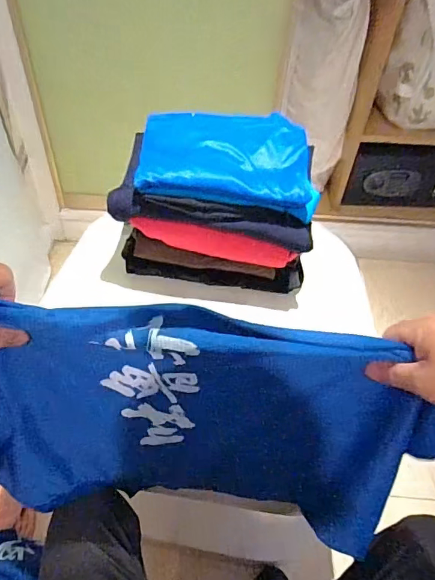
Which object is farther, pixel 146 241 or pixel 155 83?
pixel 155 83

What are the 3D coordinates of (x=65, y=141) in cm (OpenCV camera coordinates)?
(-52.5, -50.7, 156.5)

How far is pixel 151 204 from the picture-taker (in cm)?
69.5

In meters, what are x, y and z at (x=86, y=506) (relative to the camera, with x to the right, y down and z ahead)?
(-0.189, 0.311, 0.609)

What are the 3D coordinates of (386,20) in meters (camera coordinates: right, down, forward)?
(0.478, -0.764, 1.417)

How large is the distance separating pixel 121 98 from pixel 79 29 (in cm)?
22.2

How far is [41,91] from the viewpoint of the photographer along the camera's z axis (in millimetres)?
1438

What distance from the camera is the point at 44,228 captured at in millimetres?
1657

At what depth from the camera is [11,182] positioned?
1333 millimetres

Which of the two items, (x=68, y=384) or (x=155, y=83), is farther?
(x=155, y=83)

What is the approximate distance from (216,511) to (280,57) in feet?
3.940

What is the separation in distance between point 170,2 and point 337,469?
1322 mm

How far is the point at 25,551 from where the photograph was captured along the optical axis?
910 millimetres

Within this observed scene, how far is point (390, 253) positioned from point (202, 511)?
1116 millimetres

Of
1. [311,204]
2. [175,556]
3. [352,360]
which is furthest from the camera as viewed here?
[175,556]

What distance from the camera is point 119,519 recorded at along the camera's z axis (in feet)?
2.027

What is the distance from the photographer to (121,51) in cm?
142.8

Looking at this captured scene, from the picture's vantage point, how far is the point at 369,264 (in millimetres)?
1714

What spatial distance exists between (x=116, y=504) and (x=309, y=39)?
57.39 inches

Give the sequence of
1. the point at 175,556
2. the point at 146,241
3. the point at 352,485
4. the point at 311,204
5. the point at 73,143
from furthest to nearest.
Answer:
the point at 73,143, the point at 175,556, the point at 146,241, the point at 311,204, the point at 352,485

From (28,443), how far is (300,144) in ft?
1.974

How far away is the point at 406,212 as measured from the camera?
1.770 meters

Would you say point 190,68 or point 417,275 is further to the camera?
point 417,275
